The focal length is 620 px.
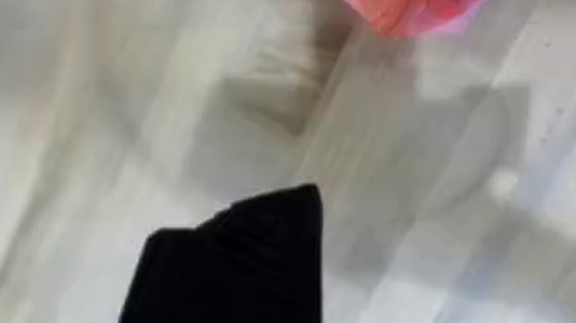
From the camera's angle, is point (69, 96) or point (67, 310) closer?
point (69, 96)

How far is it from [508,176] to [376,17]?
13.9 centimetres

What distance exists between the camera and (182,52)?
381 millimetres

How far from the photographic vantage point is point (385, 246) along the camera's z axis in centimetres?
40.8

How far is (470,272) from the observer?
0.41 metres

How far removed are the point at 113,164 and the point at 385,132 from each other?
173 mm

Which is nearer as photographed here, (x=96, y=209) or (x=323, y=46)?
(x=323, y=46)

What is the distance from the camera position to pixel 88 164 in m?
0.40

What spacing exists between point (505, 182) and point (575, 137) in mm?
52

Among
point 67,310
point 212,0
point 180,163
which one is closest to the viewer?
point 212,0

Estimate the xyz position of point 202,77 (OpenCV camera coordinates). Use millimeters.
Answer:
(-52, -51, 385)

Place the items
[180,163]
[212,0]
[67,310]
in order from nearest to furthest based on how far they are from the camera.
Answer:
1. [212,0]
2. [180,163]
3. [67,310]

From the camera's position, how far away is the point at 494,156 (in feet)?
1.28

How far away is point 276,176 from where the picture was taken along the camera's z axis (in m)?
0.40

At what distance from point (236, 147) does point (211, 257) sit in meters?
0.25

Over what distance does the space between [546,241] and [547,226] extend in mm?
11

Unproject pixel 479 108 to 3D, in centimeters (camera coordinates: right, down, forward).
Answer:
(12.0, -3.3, 38.4)

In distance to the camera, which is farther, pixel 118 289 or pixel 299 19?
pixel 118 289

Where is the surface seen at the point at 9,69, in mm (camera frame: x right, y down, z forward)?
(-169, -56, 387)

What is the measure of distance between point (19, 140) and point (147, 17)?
11.4cm

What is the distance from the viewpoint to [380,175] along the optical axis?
15.59 inches

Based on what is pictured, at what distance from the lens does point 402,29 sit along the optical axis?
13.17 inches

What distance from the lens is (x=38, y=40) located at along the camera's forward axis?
0.38 meters
